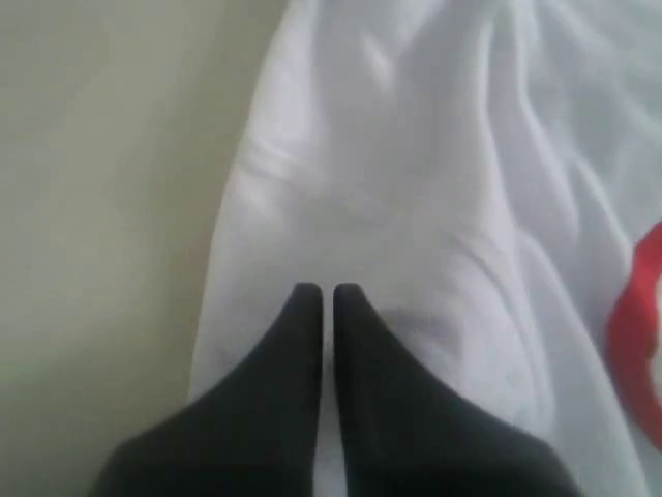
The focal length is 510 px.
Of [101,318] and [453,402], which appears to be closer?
[453,402]

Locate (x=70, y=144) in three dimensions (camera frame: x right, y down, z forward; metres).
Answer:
(-0.077, -0.024, 0.154)

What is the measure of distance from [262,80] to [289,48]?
1.3 centimetres

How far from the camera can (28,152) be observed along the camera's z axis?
15.3 cm

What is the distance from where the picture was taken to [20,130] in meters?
0.153

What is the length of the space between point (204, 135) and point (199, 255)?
0.121 feet

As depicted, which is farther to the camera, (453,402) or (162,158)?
(162,158)

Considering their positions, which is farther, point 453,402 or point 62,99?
point 62,99

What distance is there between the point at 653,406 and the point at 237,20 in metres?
0.175

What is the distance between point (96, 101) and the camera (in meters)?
0.154

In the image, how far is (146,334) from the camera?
15.4 centimetres

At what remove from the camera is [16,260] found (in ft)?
0.493

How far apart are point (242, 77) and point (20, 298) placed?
0.093 m

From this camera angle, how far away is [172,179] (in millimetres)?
156

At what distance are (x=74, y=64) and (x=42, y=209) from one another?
0.044 meters

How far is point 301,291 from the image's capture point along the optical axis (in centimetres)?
12.2

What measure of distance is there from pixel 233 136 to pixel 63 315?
0.073 meters

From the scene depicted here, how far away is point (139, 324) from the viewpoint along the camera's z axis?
0.154 m

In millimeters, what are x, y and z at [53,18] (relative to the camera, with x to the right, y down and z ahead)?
(-82, -62, 153)

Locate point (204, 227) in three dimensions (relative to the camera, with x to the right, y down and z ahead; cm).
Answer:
(-3.8, 0.1, 15.7)

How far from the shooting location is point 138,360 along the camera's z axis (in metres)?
0.154
